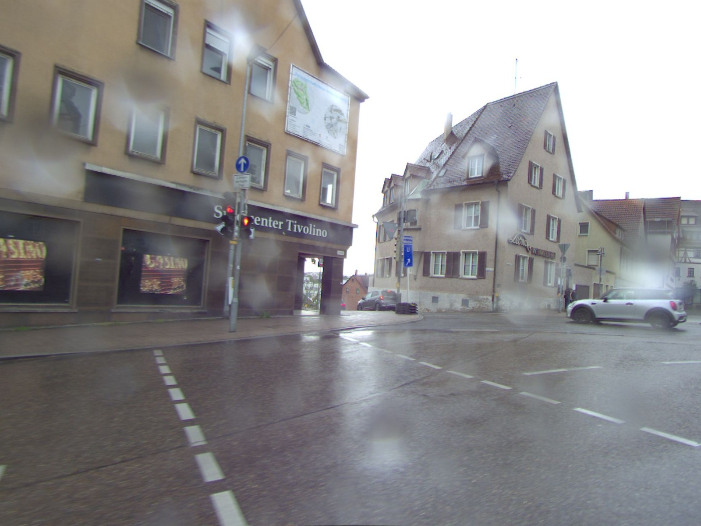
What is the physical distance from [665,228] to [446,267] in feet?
126

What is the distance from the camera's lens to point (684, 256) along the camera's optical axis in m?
73.3

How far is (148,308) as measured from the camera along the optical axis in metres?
12.2

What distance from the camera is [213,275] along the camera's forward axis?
44.4ft

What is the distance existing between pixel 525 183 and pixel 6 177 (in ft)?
89.7

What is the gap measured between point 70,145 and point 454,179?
24.1 meters

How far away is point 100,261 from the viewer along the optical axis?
11336mm

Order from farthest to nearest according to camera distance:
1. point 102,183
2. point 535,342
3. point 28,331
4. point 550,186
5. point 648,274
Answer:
point 648,274, point 550,186, point 102,183, point 28,331, point 535,342

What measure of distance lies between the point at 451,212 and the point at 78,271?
2373 cm

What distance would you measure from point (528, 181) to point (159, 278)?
24645 mm

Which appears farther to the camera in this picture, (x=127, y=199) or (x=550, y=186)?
(x=550, y=186)

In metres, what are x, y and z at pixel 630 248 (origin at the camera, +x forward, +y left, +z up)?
(46.08, -30.06, 1.53)

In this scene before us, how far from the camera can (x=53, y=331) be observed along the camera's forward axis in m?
10.5

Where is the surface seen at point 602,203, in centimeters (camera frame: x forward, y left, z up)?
(5074, -2975, 670)

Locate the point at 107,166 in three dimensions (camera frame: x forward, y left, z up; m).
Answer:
(11.31, 6.33, 2.41)

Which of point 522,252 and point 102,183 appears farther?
point 522,252

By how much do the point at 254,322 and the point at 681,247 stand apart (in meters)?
85.7

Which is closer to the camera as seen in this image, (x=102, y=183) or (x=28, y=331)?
(x=28, y=331)

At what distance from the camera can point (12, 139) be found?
9851 millimetres

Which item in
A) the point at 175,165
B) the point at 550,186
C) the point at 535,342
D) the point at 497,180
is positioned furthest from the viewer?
the point at 550,186

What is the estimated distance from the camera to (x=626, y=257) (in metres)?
44.8

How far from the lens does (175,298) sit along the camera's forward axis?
41.9 ft

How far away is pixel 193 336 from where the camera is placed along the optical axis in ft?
30.5
